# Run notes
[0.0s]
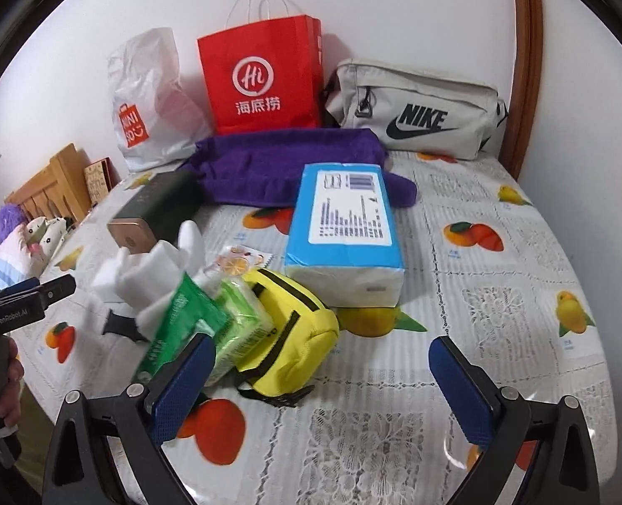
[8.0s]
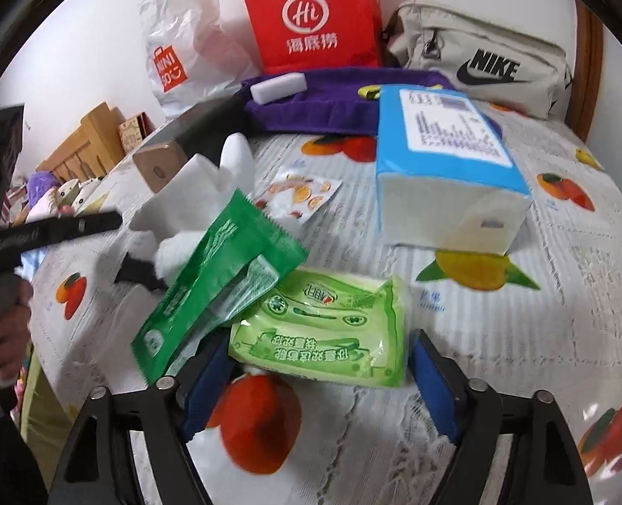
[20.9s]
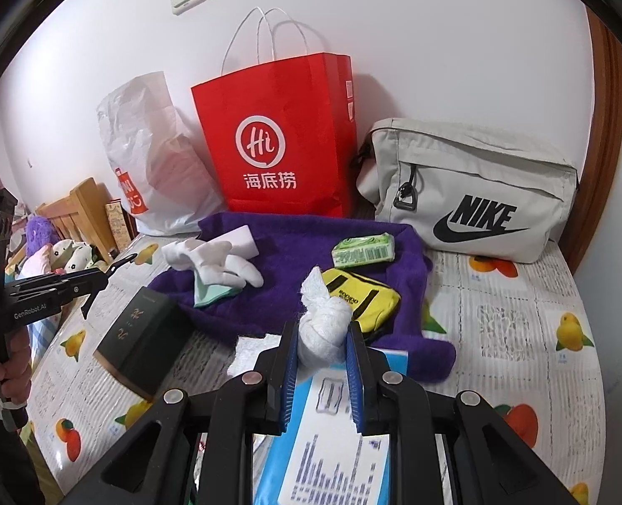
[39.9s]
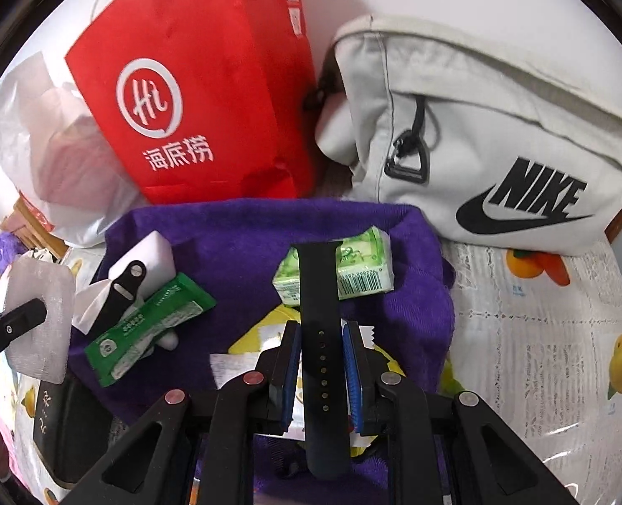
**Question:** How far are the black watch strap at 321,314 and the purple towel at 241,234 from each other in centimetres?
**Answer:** around 14 cm

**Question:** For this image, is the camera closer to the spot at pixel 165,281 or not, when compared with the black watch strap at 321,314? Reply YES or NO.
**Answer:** NO

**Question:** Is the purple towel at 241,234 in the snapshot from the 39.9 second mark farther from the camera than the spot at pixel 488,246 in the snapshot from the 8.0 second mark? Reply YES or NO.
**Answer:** YES

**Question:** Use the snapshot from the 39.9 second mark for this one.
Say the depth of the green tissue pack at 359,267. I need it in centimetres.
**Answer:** around 15 cm

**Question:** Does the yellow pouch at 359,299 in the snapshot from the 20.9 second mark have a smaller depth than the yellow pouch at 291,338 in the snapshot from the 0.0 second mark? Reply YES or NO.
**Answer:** NO

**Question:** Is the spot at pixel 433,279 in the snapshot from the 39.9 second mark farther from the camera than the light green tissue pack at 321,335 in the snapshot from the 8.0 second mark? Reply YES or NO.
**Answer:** YES

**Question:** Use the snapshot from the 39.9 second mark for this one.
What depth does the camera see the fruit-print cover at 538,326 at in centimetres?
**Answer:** around 14 cm

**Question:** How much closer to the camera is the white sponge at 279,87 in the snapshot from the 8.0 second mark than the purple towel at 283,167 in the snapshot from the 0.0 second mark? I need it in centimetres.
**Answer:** 7 cm

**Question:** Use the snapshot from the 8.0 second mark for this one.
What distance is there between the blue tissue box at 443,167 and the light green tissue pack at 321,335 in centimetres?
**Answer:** around 10 cm

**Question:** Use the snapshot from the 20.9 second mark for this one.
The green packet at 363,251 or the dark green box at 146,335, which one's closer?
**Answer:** the dark green box

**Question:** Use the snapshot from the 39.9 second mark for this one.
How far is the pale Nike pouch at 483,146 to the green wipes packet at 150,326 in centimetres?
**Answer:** around 28 cm

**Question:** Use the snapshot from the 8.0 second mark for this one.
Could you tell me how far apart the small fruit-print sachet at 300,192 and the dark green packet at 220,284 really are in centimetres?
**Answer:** around 12 cm

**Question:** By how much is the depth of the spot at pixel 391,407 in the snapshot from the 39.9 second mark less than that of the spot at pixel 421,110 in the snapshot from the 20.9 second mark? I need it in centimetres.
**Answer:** 29 cm

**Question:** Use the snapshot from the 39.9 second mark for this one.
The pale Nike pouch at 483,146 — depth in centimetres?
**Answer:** around 13 cm

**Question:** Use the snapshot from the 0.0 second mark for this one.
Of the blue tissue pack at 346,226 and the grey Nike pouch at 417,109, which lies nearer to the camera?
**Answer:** the blue tissue pack

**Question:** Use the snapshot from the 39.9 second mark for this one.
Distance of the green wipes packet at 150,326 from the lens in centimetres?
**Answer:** around 17 cm

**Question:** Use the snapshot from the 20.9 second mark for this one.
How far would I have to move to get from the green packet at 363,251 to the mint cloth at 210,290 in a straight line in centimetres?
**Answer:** around 21 cm

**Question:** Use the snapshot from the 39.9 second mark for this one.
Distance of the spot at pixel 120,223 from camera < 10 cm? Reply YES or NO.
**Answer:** NO

